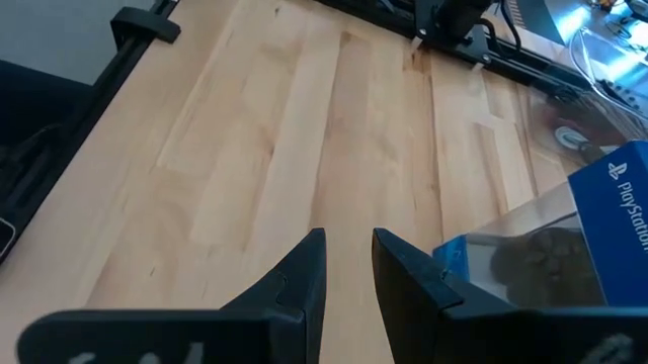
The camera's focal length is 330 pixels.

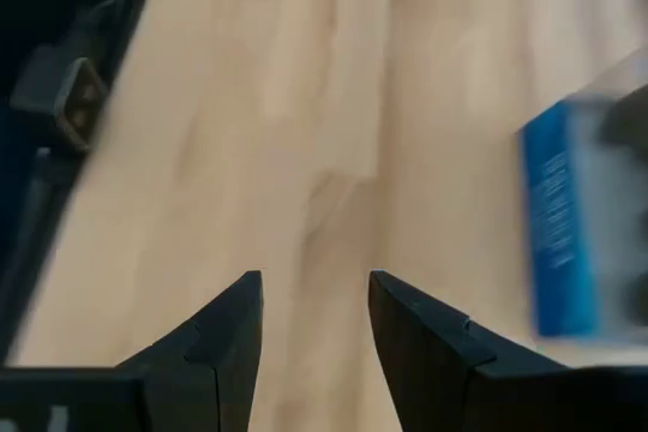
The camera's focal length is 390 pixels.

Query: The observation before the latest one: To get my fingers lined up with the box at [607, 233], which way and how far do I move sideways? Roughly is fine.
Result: Best guess: 13 cm to the right.
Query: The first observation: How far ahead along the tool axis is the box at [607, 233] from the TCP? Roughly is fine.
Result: About 5 cm along the axis.
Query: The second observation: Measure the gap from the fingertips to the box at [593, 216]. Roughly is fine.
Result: 23 cm from the fingertips.
